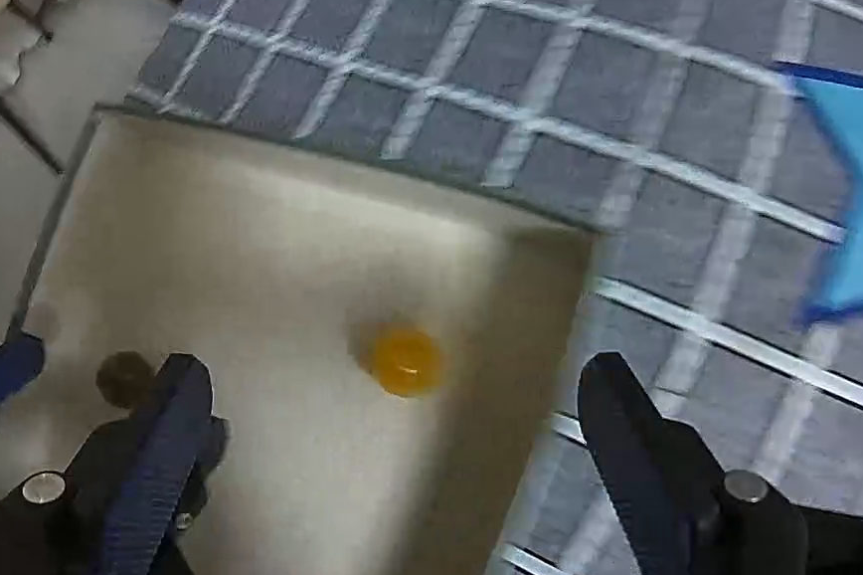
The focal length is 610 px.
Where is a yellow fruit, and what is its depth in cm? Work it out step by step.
Location: (404, 361)
Opposite edges: (377, 333), (433, 389)
Size in pixels = √((433 - 377)² + (389 - 333)²) = 79 px
Actual size ≈ 2.4 cm
Depth = focal length × actual size / size in pixels = 610 × 2.4 / 79 = 18.5 cm
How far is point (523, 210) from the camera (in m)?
0.16
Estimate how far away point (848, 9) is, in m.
0.17
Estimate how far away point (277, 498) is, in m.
0.19
